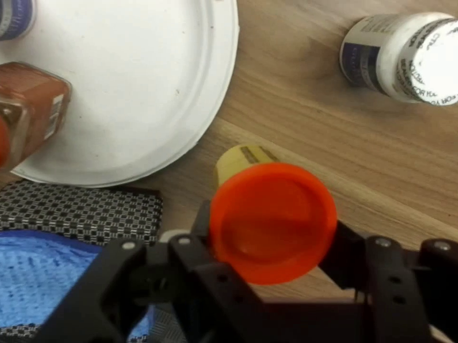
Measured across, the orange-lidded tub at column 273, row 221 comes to 0.050 meters.
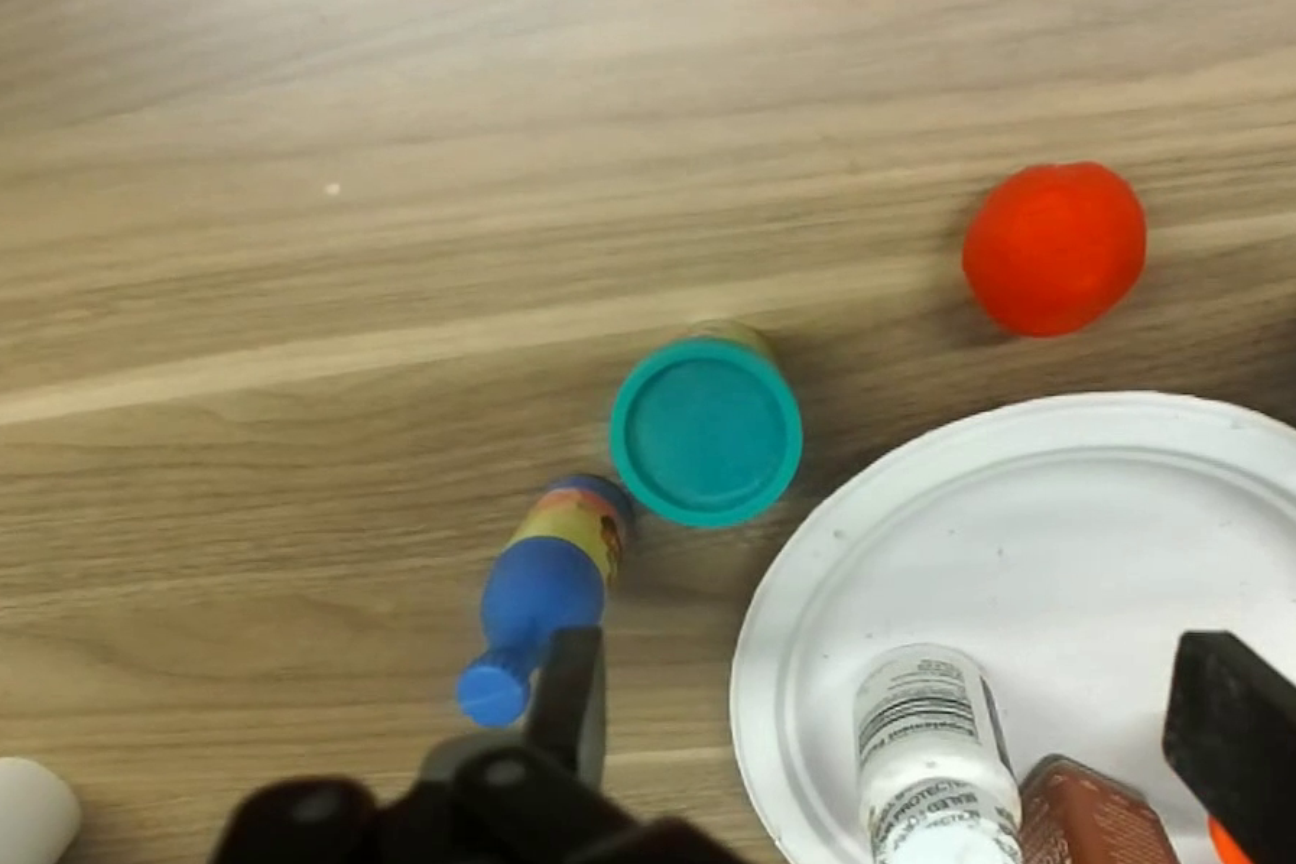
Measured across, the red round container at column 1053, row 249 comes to 0.044 meters.
